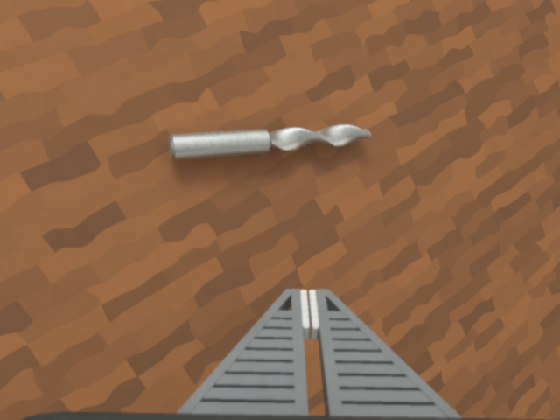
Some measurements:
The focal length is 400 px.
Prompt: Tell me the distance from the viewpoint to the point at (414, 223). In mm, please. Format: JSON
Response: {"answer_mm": 255}

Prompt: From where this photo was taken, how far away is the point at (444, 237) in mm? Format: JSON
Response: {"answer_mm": 265}

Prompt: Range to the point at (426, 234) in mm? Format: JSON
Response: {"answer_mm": 259}

